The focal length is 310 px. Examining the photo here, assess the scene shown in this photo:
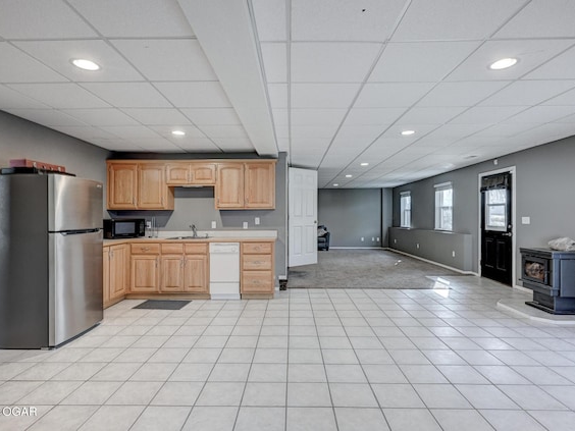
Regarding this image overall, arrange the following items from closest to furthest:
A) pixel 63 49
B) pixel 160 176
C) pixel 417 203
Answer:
1. pixel 63 49
2. pixel 160 176
3. pixel 417 203

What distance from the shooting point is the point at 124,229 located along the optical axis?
16.7 ft

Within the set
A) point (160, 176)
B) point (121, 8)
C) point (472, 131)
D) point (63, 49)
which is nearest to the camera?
point (121, 8)

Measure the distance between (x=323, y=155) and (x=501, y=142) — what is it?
2.88m

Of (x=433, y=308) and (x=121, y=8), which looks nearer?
(x=121, y=8)

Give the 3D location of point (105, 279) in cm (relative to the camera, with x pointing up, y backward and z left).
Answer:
(-88, -430, 250)

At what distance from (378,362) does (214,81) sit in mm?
2845

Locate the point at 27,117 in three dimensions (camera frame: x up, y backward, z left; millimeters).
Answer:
(1107, -3543, 2945)

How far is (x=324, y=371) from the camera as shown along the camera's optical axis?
263 centimetres

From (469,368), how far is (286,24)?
3.04m

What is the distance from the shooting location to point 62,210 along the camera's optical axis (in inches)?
125

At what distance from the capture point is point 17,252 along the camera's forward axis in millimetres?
3086

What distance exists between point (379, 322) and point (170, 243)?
10.6 ft

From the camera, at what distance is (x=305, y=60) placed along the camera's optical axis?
7.59ft

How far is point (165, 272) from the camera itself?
16.0 feet

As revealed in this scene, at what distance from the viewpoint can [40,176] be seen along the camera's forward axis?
3.07 meters

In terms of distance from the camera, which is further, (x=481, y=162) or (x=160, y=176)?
(x=481, y=162)

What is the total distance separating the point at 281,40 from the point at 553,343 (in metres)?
3.90

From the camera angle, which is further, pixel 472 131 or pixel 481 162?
pixel 481 162

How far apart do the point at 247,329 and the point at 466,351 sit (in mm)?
2284

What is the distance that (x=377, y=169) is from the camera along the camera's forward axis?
7.77m

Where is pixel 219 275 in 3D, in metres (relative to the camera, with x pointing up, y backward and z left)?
(-0.94, -4.91, 1.06)

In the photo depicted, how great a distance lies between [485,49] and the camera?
2.14 meters
